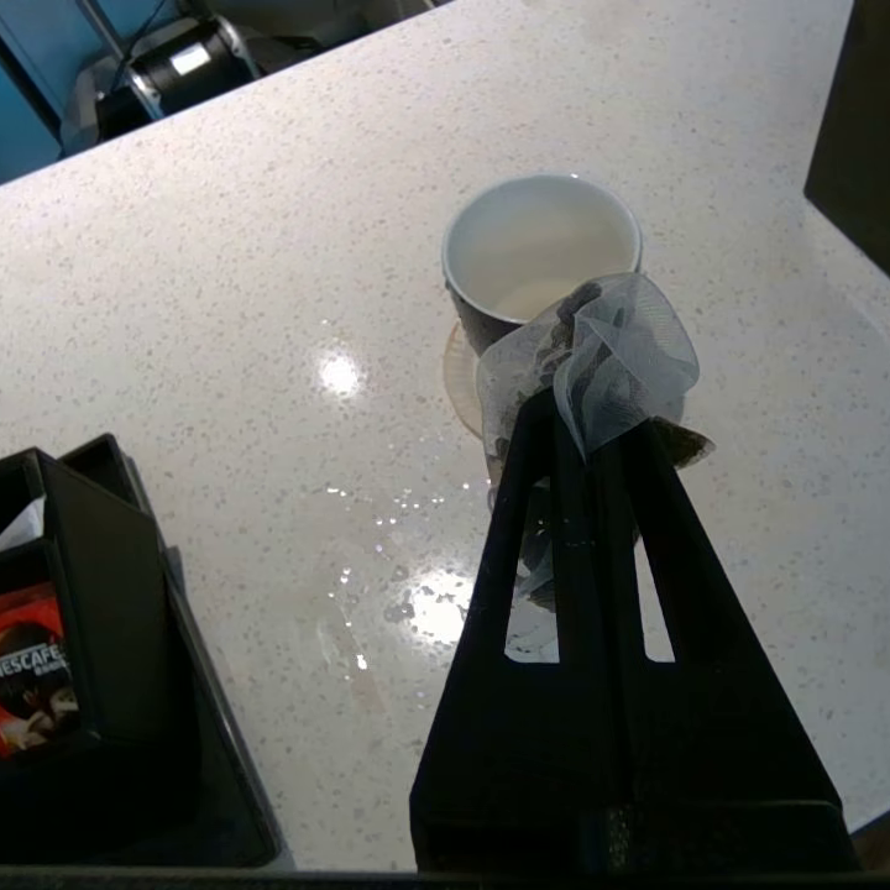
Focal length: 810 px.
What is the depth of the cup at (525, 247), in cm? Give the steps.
Physical size ≈ 9.0 cm
Endpoints: (449, 288), (618, 199)
Apparent size = sqrt((618 - 449)^2 + (288 - 199)^2) = 191 px
Depth = focal length * physical size / apparent size = 810 * 9.0 / 191 = 38.2 cm
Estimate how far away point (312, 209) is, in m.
0.520
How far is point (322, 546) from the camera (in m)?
0.411
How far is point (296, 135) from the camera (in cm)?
55.4
